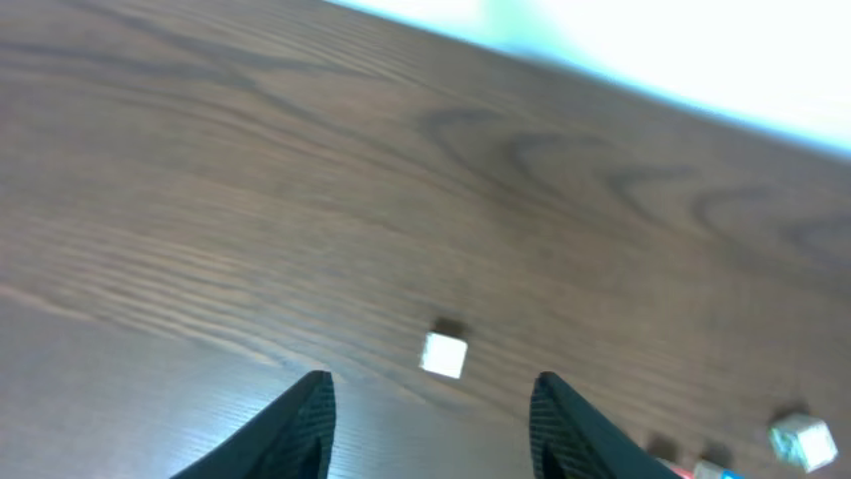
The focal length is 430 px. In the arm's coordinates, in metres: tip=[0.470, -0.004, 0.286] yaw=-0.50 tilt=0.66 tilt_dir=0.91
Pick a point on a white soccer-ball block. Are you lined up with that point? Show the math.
White soccer-ball block: at (444, 351)
Where the gripper would land if lowered vertically: (386, 340)
Error right in the picture ≈ 0.048 m
Error up in the picture ≈ -0.008 m
Picture right, in the arm's axes = (cos(yaw), sin(yaw)) = (cos(-0.50), sin(-0.50)) = (0.878, -0.479)
Picture up, in the arm's axes = (-sin(yaw), cos(yaw)) = (0.479, 0.878)
Move = error right · picture right + error up · picture up = 0.048 · (0.878, -0.479) + (-0.008) · (0.479, 0.878) = (0.038, -0.030) m
Goal = tip + move = (0.470, -0.004) + (0.038, -0.030) = (0.508, -0.034) m
Distance to move = √(0.038² + (-0.030)²) = 0.048 m
Lined up (within 0.02 m)? 0.048 ≥ 0.02, so no
